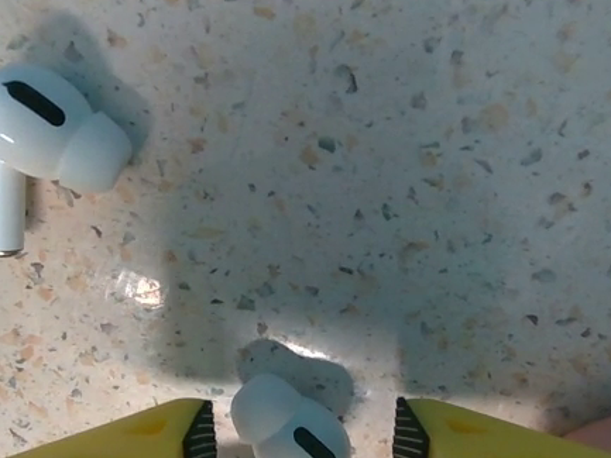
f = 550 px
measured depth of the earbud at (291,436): 9.4 centimetres
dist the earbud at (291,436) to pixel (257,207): 3.9 centimetres
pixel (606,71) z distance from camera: 8.2 centimetres
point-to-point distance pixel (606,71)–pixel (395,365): 5.9 centimetres
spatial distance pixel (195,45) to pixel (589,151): 6.3 centimetres
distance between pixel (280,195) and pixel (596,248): 5.3 centimetres
